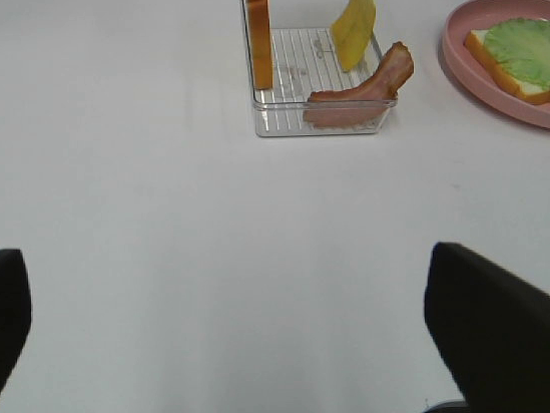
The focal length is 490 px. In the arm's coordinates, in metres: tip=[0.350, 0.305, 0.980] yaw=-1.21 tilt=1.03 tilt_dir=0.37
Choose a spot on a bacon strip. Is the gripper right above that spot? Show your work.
Bacon strip: pixel (395, 69)
Where the gripper would land: below the picture
Gap right in the picture: about 0.156 m
Gap up in the picture: about 0.287 m
Picture right, in the arm's axes = (cos(yaw), sin(yaw)) = (cos(-1.21), sin(-1.21)) = (0.353, -0.936)
Picture up, in the arm's axes = (-sin(yaw), cos(yaw)) = (0.936, 0.353)
Move = gap right * picture right + gap up * picture up = 0.156 * (0.353, -0.936) + 0.287 * (0.936, 0.353) = (0.324, -0.045) m
Goal = tip + move = (0.350, 0.305) + (0.324, -0.045) = (0.674, 0.260) m
Distance to move = sqrt(0.324^2 + (-0.045)^2) = 0.327 m
Lined up (within 0.02 m)? 0.327 >= 0.02, so no
